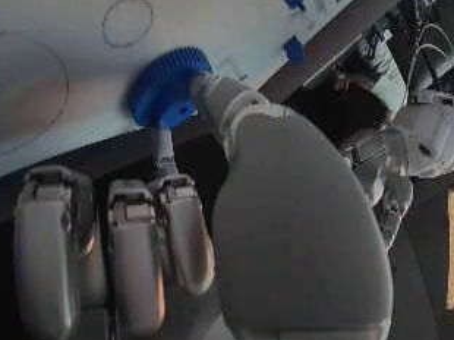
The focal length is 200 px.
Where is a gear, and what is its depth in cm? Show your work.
Location: (169, 90)
Edge pixels: (132, 116), (209, 62)
Span in the image = sqrt((209 - 132)^2 + (116 - 62)^2) = 94 px
Real span ≈ 5.7 cm
Distance from the camera = focal length * real span / span in the image = 200 * 5.7 / 94 = 12.1 cm
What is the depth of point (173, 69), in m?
0.111
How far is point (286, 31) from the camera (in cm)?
17.6
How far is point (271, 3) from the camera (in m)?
0.122
